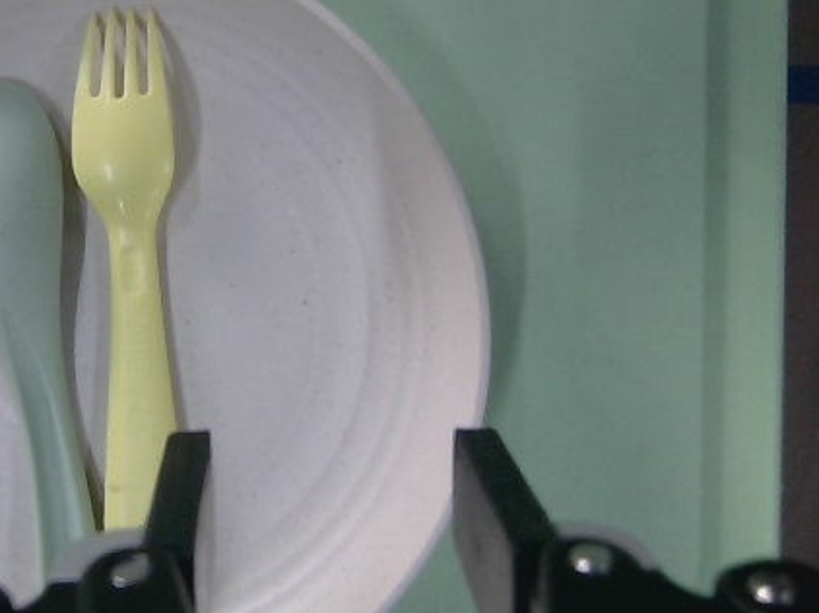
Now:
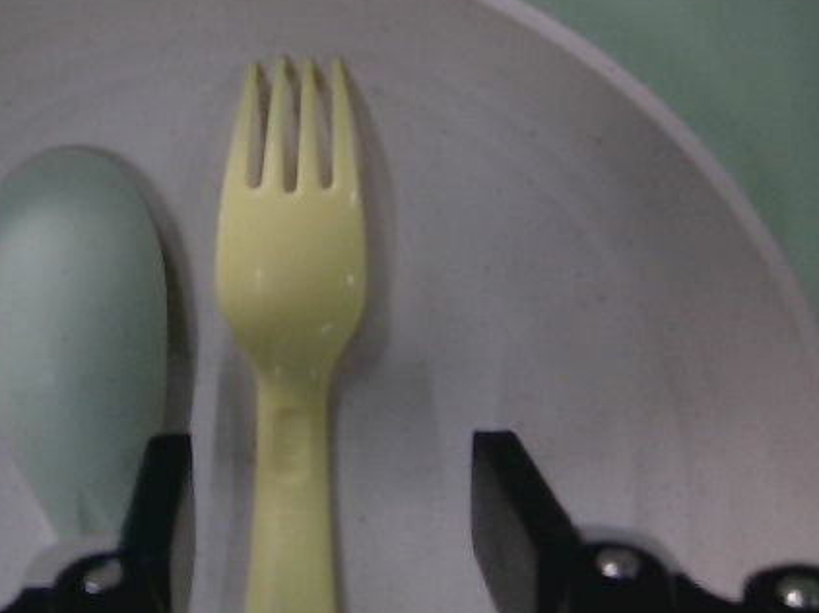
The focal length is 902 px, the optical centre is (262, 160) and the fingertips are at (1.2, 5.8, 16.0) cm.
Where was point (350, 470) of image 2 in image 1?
[176, 289]
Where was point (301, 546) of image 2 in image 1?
[145, 339]
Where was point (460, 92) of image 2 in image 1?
[231, 26]
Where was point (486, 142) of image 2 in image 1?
[253, 59]
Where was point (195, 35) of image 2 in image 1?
out of view
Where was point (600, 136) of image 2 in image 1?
[322, 50]
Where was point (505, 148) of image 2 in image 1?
[265, 62]
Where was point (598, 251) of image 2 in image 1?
[332, 130]
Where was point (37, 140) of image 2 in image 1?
out of view
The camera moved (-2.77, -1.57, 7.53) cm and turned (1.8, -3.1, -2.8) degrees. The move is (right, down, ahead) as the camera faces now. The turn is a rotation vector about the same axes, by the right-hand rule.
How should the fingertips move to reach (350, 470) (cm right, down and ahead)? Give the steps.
Match in image 1: (176, 289)
Lens distortion: small
Corrected for the turn = (176, 289) rotated by (-1.8, 3.1, 2.8) degrees = (218, 314)
Parallax in y = 314 − 470 = -156 px
Pixels from centre = 314 − 160 = 154 px
Depth = (focal length × move down − pixels from centre × move ahead) ÷ parallax = (902 × (-1.57) − 154 × 7.53) ÷ (-156) = (-1416.14 − 1159.62) ÷ (-156) = -2575.76 ÷ (-156) = 16.5 cm
Right of the camera = (x − centre x) × depth ÷ focal length = (350 − 262) × 16.5 ÷ 902 = 1.6 cm
Down from the camera = (y − centre y) × depth ÷ focal length = (470 − 160) × 16.5 ÷ 902 = 5.7 cm
From the fingertips = (right, down, depth) − fingertips = (1.6, 5.7, 16.5) − (1.2, 5.8, 16.0) = (0.4, -0.1, 0.5) cm
Between the fingers? yes
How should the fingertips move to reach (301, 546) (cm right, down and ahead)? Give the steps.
Match in image 1: (145, 339)
Lens distortion: small
Corrected for the turn = (145, 339) rotated by (-1.8, 3.1, 2.8) degrees = (184, 363)
Parallax in y = 363 − 546 = -183 px
Pixels from centre = 363 − 160 = 203 px
Depth = (focal length × move down − pixels from centre × move ahead) ÷ parallax = (902 × (-1.57) − 203 × 7.53) ÷ (-183) = (-1416.14 − 1528.59) ÷ (-183) = -2944.73 ÷ (-183) = 16.1 cm
Right of the camera = (x − centre x) × depth ÷ focal length = (301 − 262) × 16.1 ÷ 902 = 0.7 cm
Down from the camera = (y − centre y) × depth ÷ focal length = (546 − 160) × 16.1 ÷ 902 = 6.9 cm
From the fingertips = (right, down, depth) − fingertips = (0.7, 6.9, 16.1) − (1.2, 5.8, 16.0) = (-0.5, 1.1, 0.1) cm
Between the fingers? maybe
